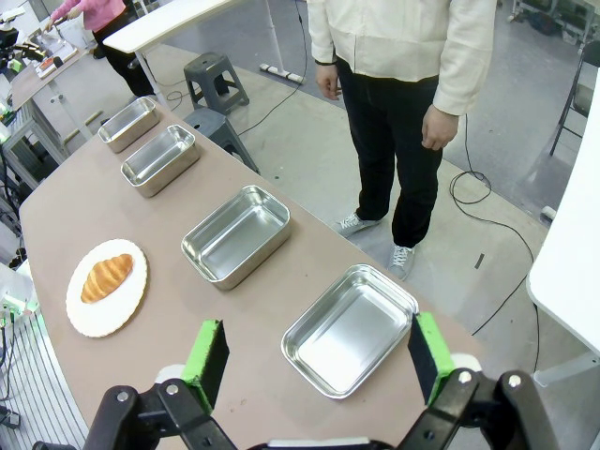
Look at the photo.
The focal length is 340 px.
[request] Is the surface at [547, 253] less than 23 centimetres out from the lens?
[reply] no
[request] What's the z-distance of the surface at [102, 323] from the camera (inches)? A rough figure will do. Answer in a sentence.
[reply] From the lens, the surface at [102, 323] is about 22 inches away.
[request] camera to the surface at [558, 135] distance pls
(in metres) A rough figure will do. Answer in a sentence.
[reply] The range from the camera to the surface at [558, 135] is 1.58 metres.
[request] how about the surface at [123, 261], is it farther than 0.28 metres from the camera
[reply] yes
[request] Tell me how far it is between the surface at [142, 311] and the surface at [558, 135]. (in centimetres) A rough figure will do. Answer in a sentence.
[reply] The segment joining the surface at [142, 311] and the surface at [558, 135] has a length of 225 centimetres.
